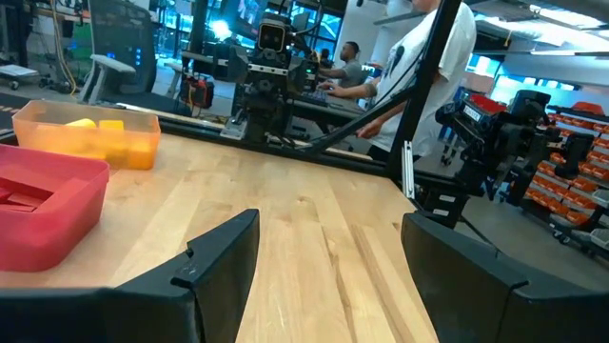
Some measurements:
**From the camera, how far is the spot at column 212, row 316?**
I'd estimate 2.7 inches.

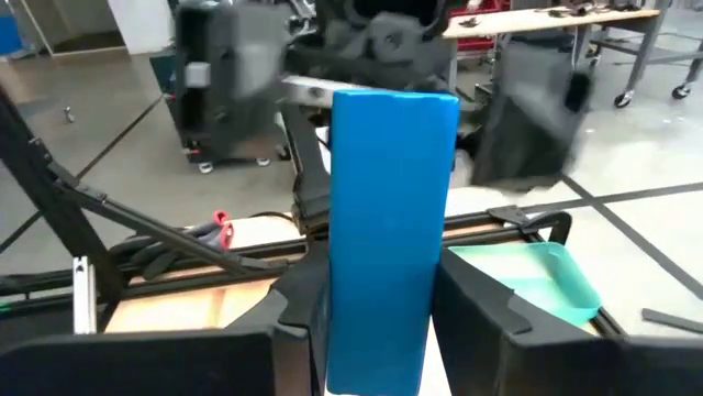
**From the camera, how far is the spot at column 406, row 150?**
I'd estimate 3.2 inches.

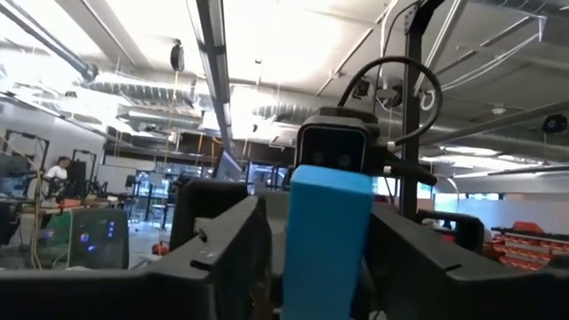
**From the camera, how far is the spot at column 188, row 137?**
I'd estimate 203.7 inches.

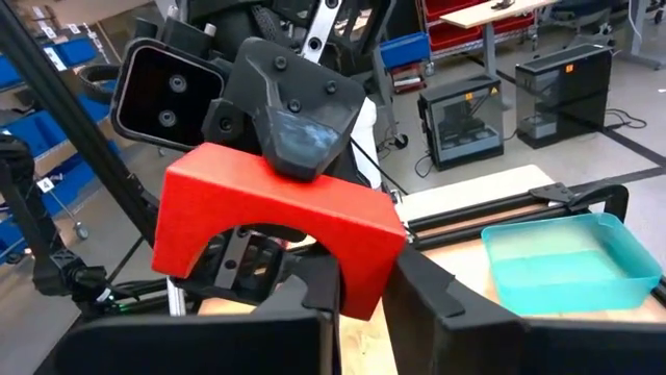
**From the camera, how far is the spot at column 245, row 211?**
I'd estimate 3.2 inches.

